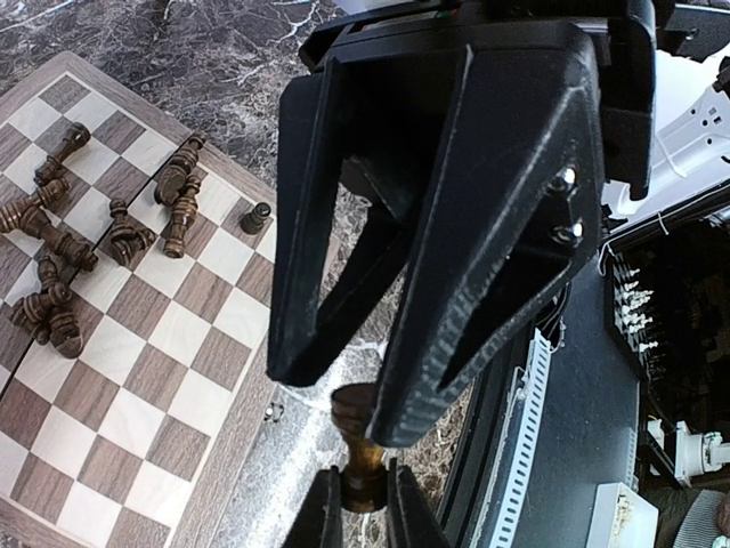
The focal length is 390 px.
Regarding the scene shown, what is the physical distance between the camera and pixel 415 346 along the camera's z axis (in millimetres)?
69

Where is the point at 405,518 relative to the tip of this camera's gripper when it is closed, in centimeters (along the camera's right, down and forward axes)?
(0.7, -0.7, -2.7)

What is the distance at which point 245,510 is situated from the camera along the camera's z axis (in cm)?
22.0

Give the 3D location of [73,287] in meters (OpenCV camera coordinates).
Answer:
(-0.162, 0.006, 0.186)

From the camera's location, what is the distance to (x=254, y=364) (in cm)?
23.6

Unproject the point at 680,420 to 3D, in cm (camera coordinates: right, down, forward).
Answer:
(78.6, 34.8, 67.2)

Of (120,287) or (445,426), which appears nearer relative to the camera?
(120,287)

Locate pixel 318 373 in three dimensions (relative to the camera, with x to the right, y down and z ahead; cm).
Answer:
(-1.0, 2.7, 10.6)

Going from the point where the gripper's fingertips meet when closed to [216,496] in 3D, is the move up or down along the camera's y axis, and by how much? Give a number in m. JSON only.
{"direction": "down", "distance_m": 0.074}

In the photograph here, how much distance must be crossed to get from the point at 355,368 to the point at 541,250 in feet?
0.754

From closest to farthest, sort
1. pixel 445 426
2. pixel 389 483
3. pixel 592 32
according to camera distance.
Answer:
pixel 592 32, pixel 389 483, pixel 445 426

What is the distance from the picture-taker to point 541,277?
92 millimetres

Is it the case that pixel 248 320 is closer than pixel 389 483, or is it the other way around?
pixel 389 483

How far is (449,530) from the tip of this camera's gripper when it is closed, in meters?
0.285

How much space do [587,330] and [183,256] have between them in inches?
23.54

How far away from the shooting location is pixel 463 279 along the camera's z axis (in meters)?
0.064

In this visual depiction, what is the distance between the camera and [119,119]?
231mm

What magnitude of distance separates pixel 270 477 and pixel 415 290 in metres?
0.226

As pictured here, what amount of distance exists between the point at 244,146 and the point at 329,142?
25.5 centimetres

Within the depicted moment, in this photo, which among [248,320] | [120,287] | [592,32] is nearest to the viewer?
[592,32]

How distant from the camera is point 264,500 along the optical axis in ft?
0.752

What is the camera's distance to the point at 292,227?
0.299ft

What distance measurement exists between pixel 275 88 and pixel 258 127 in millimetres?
62

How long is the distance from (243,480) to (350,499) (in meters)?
0.187

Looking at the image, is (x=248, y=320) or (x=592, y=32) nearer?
(x=592, y=32)

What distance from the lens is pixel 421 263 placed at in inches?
2.69

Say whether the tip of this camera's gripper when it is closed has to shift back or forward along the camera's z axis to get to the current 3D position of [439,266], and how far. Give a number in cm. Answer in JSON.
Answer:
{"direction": "back", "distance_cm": 2.6}
